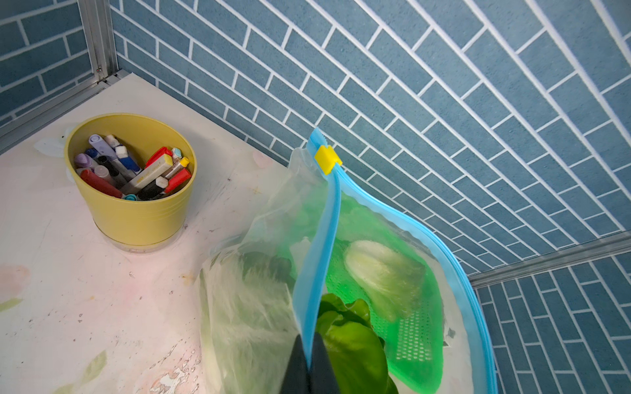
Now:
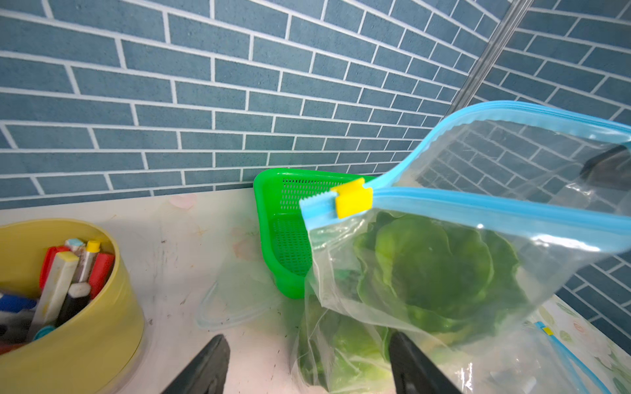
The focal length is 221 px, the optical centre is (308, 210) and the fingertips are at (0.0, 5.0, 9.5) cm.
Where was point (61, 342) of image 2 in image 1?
[136, 209]
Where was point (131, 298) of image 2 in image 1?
[184, 205]
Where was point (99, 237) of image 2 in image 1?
[190, 158]
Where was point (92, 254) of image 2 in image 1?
[180, 166]
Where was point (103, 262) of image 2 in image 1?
[183, 175]
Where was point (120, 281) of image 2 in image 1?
[185, 195]
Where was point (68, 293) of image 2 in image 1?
[155, 180]
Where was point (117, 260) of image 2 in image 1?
[191, 181]
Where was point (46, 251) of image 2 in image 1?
[160, 147]
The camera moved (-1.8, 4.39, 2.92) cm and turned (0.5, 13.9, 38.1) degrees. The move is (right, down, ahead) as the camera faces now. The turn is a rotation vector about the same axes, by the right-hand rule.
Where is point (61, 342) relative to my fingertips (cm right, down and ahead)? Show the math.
In image 1: (136, 209)
Lens distortion: small, but non-square pixels can throw off triangulation
Depth by eye ≈ 14.8 cm
Right of the camera ≈ -16.6 cm
Down from the camera ≈ 8.2 cm
From the fingertips = (right, down, depth) - fingertips = (-16.6, 8.2, 14.8) - (0.0, 5.0, 9.5) = (-16.6, 3.2, 5.3) cm
If I closed now, would that point be between the fingertips? no
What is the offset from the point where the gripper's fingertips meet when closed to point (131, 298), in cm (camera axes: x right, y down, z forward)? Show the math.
In image 1: (184, 205)
Lens distortion: small, but non-square pixels can throw off triangulation
Depth by eye ≈ 21.8 cm
Right of the camera ≈ -17.4 cm
Down from the camera ≈ 8.1 cm
From the fingertips = (right, down, depth) - fingertips = (-17.4, 8.1, 21.8) - (0.0, 5.0, 9.5) = (-17.4, 3.1, 12.3) cm
If I closed now, would that point be between the fingertips? no
